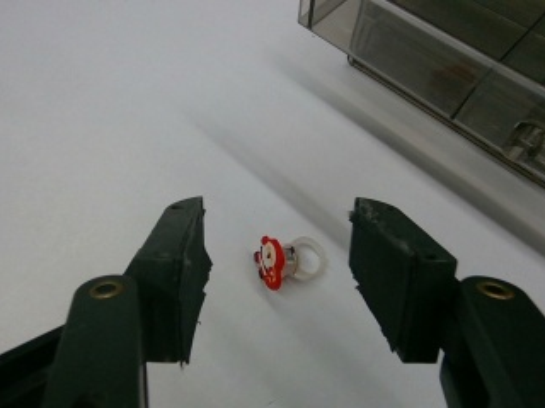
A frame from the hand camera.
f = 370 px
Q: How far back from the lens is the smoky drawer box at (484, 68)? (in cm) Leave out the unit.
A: 12.5
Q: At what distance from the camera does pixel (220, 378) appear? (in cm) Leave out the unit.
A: 16.2
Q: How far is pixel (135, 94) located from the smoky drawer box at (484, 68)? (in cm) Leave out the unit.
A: 19.3
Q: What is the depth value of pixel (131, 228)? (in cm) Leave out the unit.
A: 19.1
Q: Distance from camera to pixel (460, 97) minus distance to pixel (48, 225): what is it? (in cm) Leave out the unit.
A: -5.3
